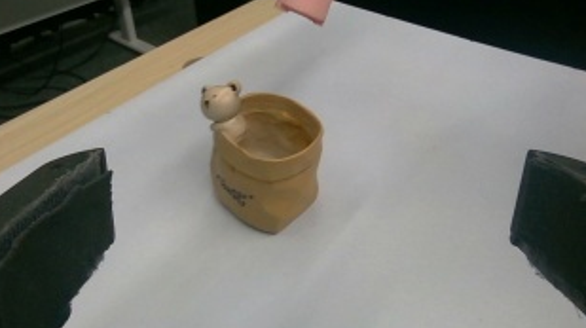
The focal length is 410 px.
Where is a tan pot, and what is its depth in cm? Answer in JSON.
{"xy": [264, 165], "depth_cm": 26.2}
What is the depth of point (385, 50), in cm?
53.0
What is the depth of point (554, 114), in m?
0.43
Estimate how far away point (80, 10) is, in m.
2.05
